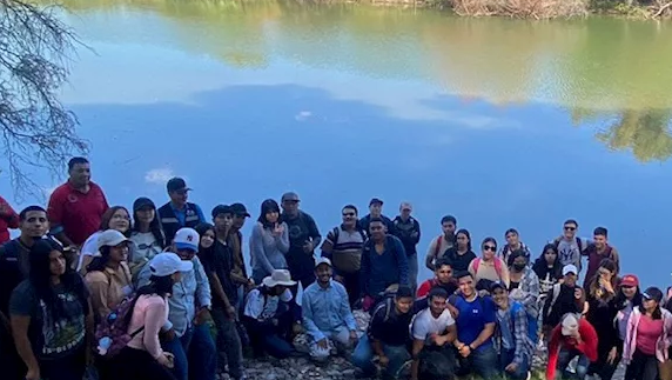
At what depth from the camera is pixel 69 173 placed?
6985 millimetres

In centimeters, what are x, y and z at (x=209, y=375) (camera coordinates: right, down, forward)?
(-98, 149, 656)

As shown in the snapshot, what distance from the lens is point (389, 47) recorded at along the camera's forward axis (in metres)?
34.0

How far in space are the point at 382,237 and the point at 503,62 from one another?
24.1 metres

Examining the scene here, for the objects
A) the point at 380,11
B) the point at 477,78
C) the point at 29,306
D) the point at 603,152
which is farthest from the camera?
the point at 380,11

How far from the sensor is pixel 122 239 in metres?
5.95

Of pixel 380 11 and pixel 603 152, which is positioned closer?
pixel 603 152

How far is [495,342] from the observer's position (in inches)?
289

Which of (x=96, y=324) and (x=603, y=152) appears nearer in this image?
(x=96, y=324)

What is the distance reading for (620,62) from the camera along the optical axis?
30492mm

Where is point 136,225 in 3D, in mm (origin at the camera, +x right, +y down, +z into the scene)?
(-1553, 300, 6786)

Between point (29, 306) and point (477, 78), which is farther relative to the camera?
point (477, 78)

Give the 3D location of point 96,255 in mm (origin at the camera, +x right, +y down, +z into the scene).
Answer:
(-1645, 481, 5999)

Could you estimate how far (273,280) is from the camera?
763 centimetres

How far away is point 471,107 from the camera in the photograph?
24.1 m

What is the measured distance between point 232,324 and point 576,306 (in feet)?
10.0

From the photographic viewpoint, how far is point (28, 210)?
17.4 ft

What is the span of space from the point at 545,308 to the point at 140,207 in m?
4.05

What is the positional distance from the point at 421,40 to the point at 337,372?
30.2 m

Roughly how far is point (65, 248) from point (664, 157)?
17.0m

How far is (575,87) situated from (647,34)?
15602 millimetres

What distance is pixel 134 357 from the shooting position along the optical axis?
18.1 feet

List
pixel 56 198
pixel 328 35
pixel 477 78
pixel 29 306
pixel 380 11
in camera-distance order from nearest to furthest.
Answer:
1. pixel 29 306
2. pixel 56 198
3. pixel 477 78
4. pixel 328 35
5. pixel 380 11
